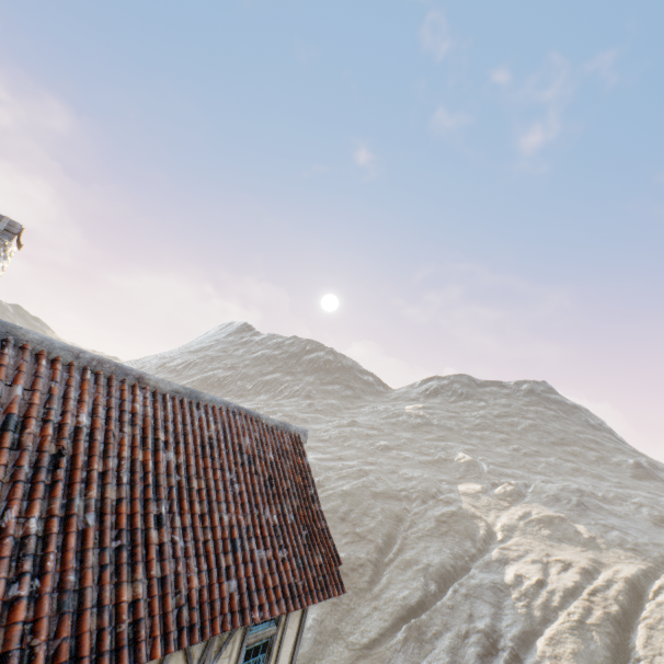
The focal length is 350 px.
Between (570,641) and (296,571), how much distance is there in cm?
2761

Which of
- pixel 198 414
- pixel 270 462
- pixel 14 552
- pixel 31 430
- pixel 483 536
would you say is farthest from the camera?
pixel 483 536

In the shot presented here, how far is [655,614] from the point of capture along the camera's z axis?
24855mm

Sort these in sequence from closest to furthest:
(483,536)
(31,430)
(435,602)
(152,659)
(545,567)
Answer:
(152,659) < (31,430) < (435,602) < (545,567) < (483,536)

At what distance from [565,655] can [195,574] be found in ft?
94.5

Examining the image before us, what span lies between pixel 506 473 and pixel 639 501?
16.7m

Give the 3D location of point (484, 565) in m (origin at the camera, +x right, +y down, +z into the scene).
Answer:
(13.05, 20.15, 29.89)

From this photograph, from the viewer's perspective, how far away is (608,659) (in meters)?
21.7

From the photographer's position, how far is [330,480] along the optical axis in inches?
1719

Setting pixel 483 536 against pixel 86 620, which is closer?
pixel 86 620

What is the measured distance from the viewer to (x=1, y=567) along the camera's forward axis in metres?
3.26

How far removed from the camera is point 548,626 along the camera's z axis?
79.9 feet

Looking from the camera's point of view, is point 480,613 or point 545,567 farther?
point 545,567

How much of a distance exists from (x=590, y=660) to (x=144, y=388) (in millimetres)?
31299

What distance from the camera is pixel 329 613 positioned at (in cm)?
2440

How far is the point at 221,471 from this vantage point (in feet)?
21.4

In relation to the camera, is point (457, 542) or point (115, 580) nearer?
point (115, 580)

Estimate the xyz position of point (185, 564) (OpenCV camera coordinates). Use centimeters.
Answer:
(-205, 328, 485)

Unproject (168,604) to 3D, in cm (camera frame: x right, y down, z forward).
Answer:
(-204, 340, 429)

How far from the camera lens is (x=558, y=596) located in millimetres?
26935

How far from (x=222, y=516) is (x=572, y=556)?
40791 millimetres

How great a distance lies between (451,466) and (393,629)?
35.7 m

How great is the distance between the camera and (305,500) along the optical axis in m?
8.28
